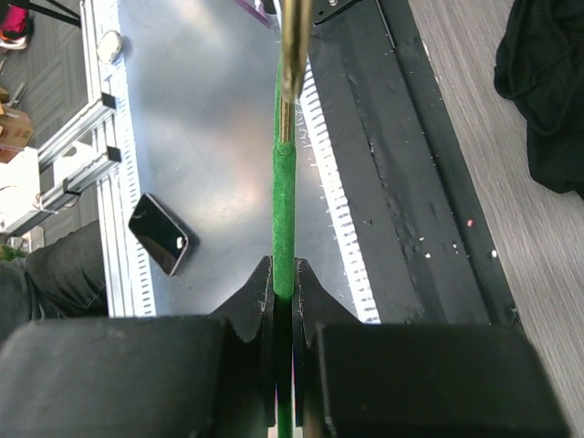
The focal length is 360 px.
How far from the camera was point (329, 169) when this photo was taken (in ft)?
1.424

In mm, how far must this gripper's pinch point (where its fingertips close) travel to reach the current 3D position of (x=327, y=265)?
281

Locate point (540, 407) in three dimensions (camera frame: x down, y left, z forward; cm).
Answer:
(1.6, -2.1, 2.9)

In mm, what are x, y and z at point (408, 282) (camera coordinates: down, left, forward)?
(67, -121, 374)

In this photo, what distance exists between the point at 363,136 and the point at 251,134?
168mm

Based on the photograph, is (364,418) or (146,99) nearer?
(364,418)

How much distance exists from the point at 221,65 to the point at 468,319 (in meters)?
0.484

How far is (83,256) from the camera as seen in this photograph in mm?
773

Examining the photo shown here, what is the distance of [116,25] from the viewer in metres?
0.724

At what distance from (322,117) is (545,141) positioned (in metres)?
0.237

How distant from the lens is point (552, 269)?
1.020 feet

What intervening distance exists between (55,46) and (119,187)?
2.744 metres

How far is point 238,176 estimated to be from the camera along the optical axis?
509 mm

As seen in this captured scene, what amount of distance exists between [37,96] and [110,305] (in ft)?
9.441

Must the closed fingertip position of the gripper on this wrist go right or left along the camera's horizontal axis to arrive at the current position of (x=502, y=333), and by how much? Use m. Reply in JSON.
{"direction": "right", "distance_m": 0.023}

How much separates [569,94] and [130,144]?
0.641 meters

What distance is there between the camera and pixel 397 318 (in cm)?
37.6

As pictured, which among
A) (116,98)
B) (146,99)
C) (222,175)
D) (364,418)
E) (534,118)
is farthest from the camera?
(116,98)

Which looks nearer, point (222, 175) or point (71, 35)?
point (222, 175)

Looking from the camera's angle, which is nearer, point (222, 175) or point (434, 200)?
point (434, 200)

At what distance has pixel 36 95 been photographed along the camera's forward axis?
273.7 centimetres

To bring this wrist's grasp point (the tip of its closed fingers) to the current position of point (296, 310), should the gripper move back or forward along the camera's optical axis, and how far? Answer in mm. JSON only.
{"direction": "back", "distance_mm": 55}

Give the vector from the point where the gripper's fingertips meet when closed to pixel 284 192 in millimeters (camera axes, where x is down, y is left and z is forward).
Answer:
(-25, 0, -51)

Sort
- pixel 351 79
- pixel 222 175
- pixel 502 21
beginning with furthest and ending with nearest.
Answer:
pixel 222 175
pixel 351 79
pixel 502 21

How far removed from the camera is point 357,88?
1.394ft

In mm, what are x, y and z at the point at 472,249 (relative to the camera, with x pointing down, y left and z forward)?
(31, -176, 350)

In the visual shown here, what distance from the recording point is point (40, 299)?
0.833 metres
